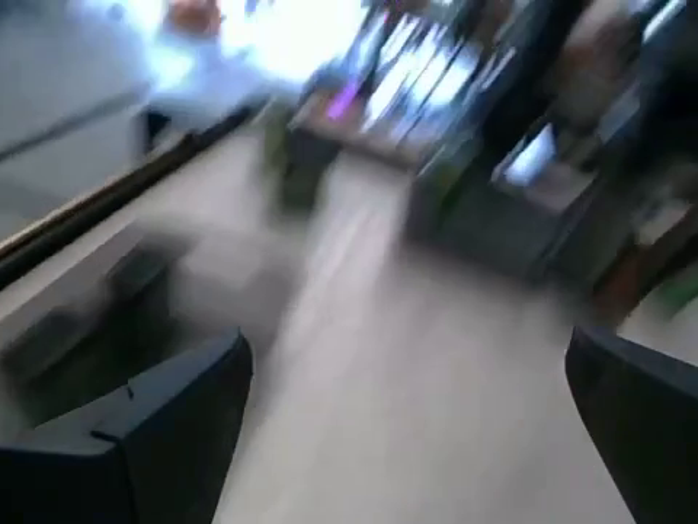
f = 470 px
the surface at 325,470 vs the surface at 153,86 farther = The surface at 153,86
the surface at 38,118 observed depth = 2276 millimetres
camera-to-surface at 269,428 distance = 343 millimetres
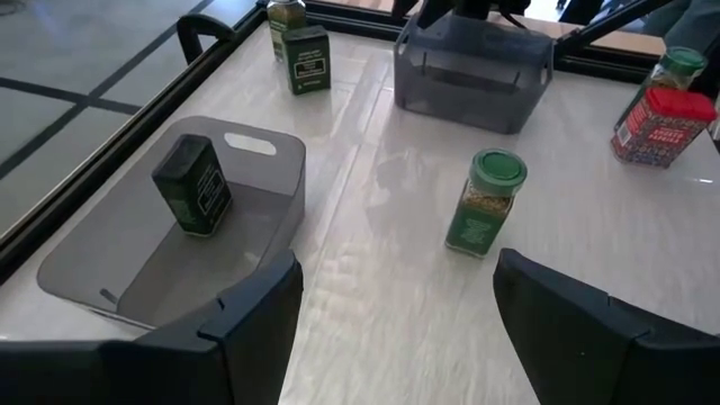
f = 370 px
the surface at 36,147 vs the surface at 657,289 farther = The surface at 36,147
the surface at 486,228 observed depth = 356 millimetres
camera-to-surface at 566,66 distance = 687 millimetres
